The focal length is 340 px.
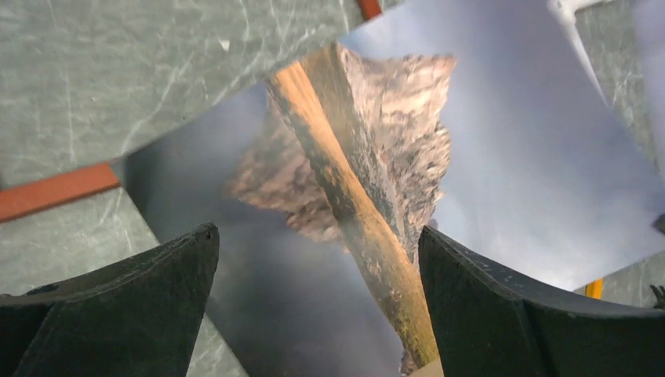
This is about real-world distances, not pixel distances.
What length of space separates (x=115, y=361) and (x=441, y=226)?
0.847 ft

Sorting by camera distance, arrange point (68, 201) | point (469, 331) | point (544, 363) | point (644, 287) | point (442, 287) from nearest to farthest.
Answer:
point (544, 363) < point (469, 331) < point (442, 287) < point (68, 201) < point (644, 287)

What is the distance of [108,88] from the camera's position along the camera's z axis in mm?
309

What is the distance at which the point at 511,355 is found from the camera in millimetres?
71

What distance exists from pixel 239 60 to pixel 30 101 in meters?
0.19

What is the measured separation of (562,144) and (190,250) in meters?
0.30

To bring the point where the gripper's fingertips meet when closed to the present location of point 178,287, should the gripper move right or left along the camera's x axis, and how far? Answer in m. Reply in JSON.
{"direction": "left", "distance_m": 0.043}

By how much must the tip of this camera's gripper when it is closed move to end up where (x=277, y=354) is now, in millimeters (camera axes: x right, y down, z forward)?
(-46, 139, 172)

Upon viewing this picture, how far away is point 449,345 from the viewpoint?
108mm

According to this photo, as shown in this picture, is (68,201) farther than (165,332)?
Yes

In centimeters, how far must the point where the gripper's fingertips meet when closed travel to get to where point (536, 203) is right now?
23.4

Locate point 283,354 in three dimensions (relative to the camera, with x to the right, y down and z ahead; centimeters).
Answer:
(-4.6, 15.6, 32.1)

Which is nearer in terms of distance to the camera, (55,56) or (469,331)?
(469,331)

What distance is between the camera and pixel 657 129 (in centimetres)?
64.6

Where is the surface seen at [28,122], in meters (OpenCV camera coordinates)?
(-0.257, -0.057, 0.284)

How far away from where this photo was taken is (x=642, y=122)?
2.066 ft

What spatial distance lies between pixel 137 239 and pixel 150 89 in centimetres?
14.2

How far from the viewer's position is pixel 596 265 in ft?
0.96

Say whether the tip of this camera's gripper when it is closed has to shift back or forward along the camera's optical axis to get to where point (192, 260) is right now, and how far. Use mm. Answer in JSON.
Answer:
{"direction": "back", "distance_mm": 30}

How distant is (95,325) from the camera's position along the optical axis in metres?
0.07

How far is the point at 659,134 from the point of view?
0.65m

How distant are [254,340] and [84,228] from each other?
0.591 ft

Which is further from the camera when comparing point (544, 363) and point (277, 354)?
point (277, 354)

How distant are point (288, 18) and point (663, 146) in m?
0.75

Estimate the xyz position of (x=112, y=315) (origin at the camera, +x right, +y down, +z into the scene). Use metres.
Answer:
(-0.050, 0.029, 0.077)

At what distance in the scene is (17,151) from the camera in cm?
27.9

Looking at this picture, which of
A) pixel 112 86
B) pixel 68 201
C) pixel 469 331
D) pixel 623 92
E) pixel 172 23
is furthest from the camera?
pixel 623 92
